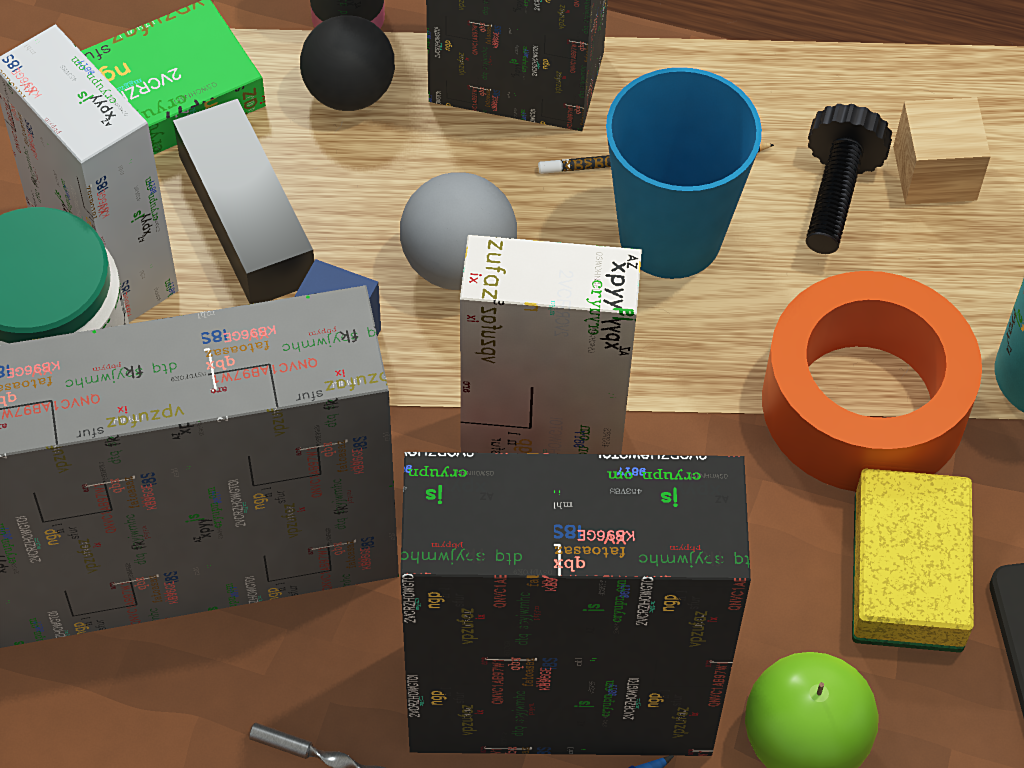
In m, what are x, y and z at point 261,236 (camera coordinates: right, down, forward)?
(-0.141, -0.083, 1.349)

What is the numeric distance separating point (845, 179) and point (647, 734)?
0.365 m

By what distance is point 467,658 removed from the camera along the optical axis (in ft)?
3.697

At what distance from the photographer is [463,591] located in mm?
1068

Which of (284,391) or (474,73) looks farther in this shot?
(474,73)

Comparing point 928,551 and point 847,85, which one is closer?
point 928,551

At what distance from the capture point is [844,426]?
4.178ft

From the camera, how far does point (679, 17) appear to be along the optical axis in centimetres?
236.4

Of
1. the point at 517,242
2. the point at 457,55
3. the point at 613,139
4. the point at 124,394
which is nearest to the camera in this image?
the point at 124,394

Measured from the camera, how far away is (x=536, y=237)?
1.394 m

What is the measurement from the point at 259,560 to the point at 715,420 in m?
0.273

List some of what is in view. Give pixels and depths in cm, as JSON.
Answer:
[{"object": "box", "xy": [571, 601], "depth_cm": 107.5}, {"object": "ball", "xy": [450, 222], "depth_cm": 132.1}]

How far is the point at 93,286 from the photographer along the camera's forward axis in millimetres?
1211

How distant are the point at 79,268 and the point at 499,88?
1.033 feet

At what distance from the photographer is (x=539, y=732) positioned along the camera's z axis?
1.200 m

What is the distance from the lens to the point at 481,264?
1.178 m

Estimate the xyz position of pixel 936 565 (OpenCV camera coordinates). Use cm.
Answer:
(22.2, 9.5, 125.1)

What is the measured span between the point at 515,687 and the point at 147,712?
20.7 cm
